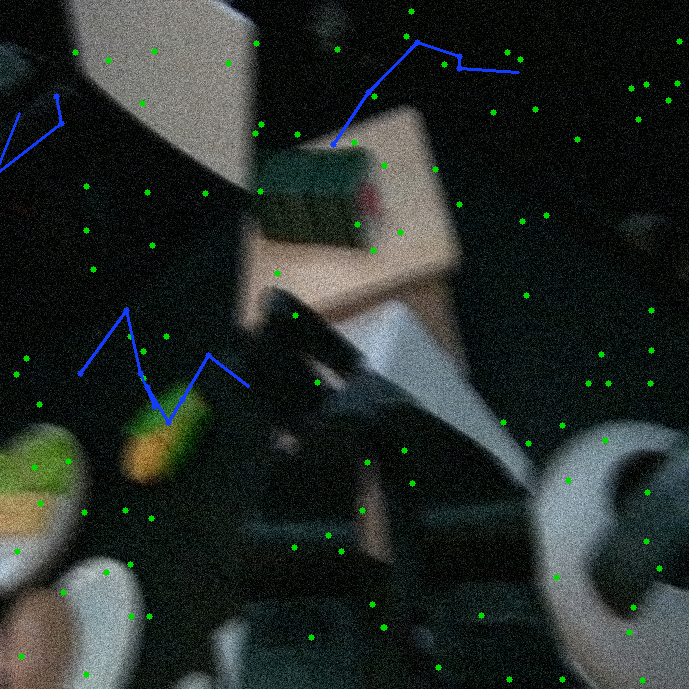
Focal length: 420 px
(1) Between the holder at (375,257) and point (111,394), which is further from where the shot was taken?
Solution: Point (111,394)
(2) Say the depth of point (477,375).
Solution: 35.7 centimeters
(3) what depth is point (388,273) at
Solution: 28.3 centimeters
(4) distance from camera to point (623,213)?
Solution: 37.2 centimeters
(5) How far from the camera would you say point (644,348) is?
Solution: 32.4 centimeters
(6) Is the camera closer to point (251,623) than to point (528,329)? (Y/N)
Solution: Y
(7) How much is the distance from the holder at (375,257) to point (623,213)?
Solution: 24.3 centimeters
